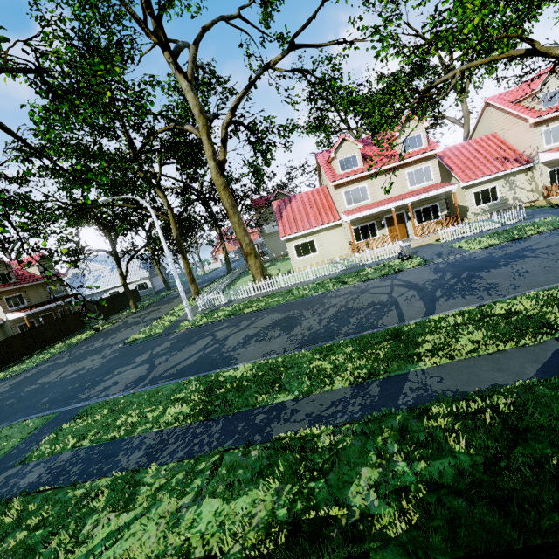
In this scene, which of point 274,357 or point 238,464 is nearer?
point 238,464

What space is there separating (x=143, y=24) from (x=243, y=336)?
924 inches

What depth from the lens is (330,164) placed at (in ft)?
76.9

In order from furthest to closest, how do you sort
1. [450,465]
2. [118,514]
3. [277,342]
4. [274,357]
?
[277,342] → [274,357] → [118,514] → [450,465]

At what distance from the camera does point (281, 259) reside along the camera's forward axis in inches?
1527

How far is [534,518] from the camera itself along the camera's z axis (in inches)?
124

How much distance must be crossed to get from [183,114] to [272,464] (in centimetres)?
2884

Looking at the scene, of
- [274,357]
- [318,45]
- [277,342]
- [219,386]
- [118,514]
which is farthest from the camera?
[318,45]

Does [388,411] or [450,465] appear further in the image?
[388,411]

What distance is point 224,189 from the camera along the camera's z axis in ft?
67.6

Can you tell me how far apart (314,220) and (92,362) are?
61.0 ft

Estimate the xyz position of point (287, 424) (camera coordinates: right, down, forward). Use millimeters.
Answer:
(178, 3112, 5980)

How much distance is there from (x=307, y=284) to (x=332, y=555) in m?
16.1

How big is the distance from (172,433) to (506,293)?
432 inches

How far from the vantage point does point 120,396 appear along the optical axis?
10.3m

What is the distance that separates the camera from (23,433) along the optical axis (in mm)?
9328

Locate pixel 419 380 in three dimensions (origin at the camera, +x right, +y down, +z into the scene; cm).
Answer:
(308, 221, 613)

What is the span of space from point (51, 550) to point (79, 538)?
0.46 metres

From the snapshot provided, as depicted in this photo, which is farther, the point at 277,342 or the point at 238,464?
the point at 277,342

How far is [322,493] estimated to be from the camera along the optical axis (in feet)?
13.7

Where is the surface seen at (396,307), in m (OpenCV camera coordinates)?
(4.56, 1.08, 10.92)

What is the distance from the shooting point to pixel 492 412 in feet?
15.5

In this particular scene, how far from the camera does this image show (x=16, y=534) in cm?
500
